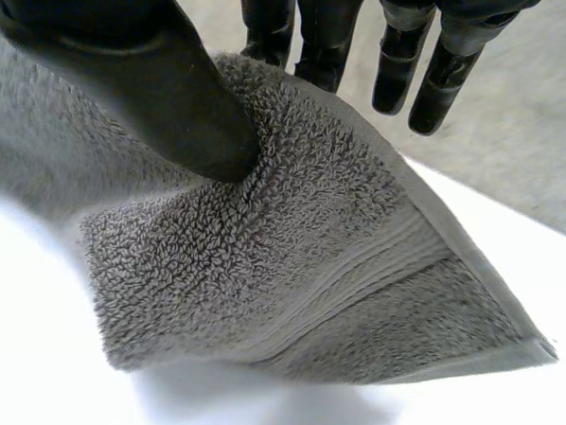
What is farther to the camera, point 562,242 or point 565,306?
point 562,242

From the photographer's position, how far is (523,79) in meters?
0.575

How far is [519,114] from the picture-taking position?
592mm

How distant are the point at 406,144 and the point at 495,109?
155mm

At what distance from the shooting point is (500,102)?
0.601 meters

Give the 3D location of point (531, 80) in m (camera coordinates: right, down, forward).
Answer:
(0.380, -0.202, 0.570)

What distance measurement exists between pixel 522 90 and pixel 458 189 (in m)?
0.179

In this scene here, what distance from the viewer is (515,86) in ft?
1.915

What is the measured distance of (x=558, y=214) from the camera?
1.971ft

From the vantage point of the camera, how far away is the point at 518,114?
1.944ft

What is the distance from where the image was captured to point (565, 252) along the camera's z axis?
0.551 m

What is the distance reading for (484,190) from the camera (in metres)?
0.651

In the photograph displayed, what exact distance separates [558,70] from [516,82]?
0.053m

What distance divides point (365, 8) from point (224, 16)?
0.344m

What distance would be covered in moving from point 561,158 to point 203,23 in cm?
79.1

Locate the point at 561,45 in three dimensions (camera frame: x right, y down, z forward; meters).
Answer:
(0.403, -0.241, 0.539)

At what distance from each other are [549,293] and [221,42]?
80.5cm

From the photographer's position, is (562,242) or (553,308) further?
(562,242)

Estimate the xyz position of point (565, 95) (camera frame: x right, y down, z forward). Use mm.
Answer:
(419, -174, 553)

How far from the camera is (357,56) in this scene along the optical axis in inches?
27.87
